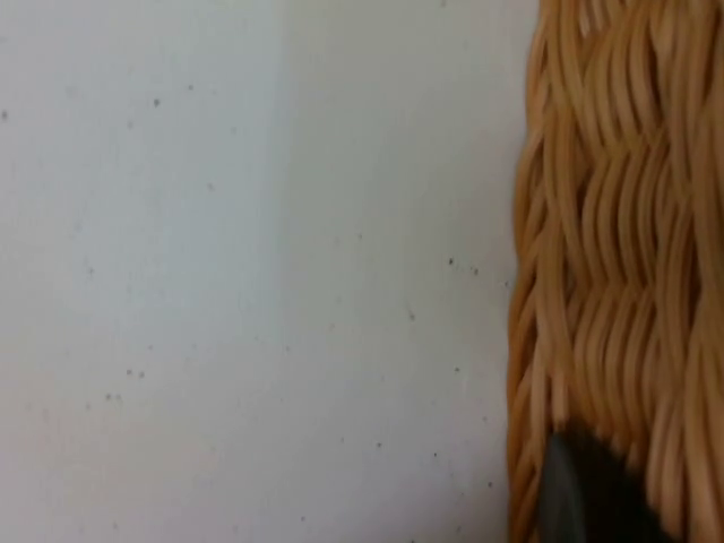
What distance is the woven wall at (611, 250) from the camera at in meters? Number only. 0.105
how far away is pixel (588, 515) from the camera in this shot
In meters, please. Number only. 0.087
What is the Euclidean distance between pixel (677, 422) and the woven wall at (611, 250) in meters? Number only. 0.027
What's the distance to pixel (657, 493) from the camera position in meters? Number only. 0.092
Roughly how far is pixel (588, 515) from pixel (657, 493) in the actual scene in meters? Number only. 0.011
